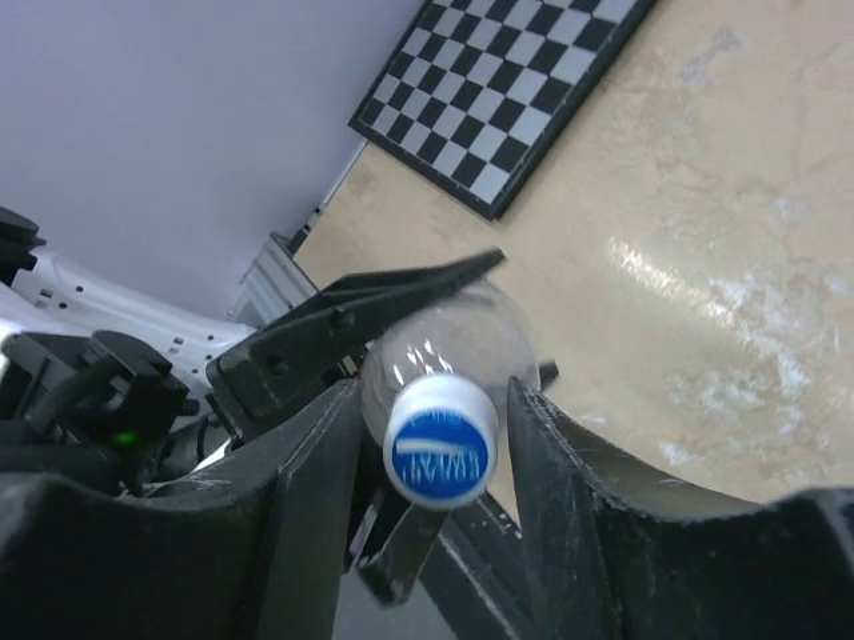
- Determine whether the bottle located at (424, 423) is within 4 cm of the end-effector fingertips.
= yes
